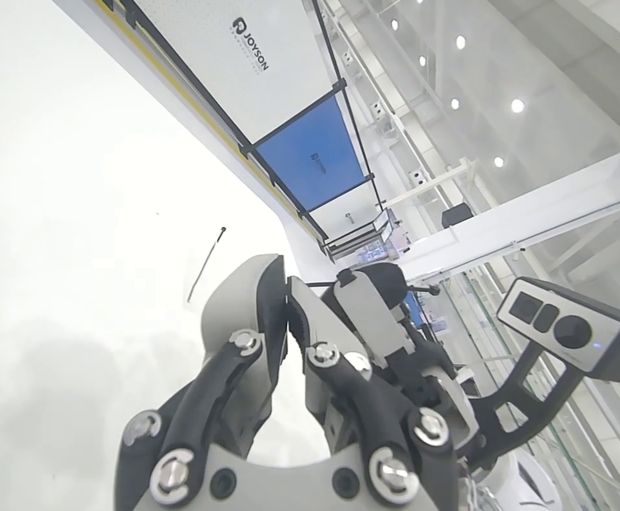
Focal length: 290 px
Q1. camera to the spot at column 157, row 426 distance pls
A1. About 2.6 inches.

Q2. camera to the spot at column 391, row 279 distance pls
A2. About 6.6 inches.

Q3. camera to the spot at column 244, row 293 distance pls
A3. About 4.0 inches.

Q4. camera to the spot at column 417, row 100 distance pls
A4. About 199.3 inches.

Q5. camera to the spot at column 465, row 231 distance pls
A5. About 134.4 inches.

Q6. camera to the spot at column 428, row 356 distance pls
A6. About 6.8 inches.

